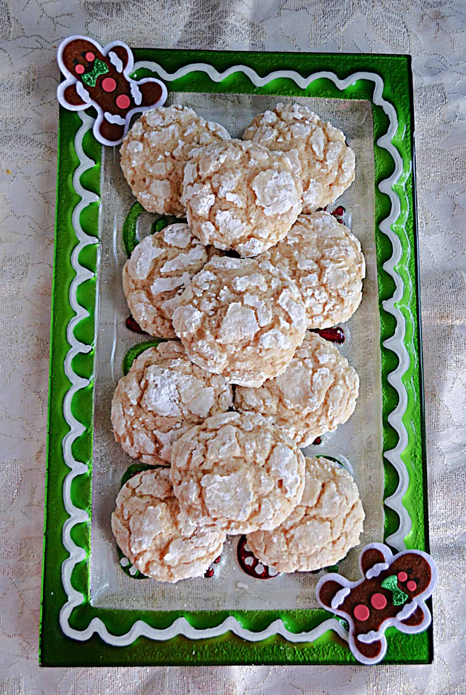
camera to the brown felt cookie shape at column 381, row 598 distance pls
Roughly is fine. -> The depth is 0.48 m.
How wide does the hand have to open to take the brown felt cookie shape at column 381, row 598? Roughly is fine. -> About 0.05 m across.
Quick check: width of the rectangular glass platter at column 337, row 442? Roughly is fine. -> About 0.15 m, judging by the image.
narrower than 0.03 m, the eggnog crinkle cookie at column 237, row 472? -> No.
